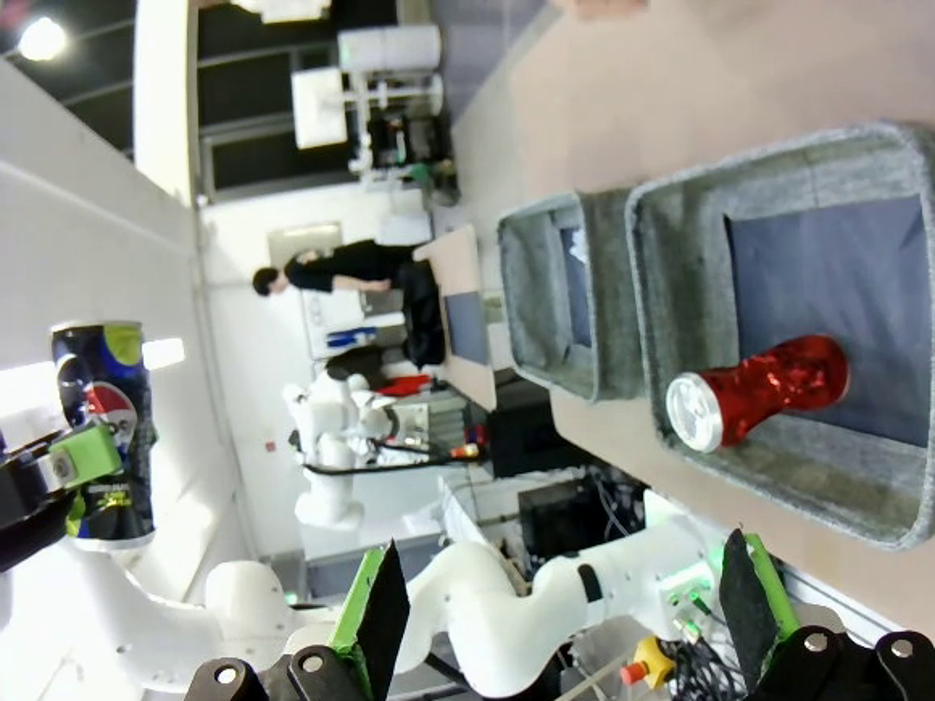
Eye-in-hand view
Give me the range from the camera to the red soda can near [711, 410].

About 33.4 cm.

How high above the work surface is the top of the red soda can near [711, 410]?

About 13.0 cm.

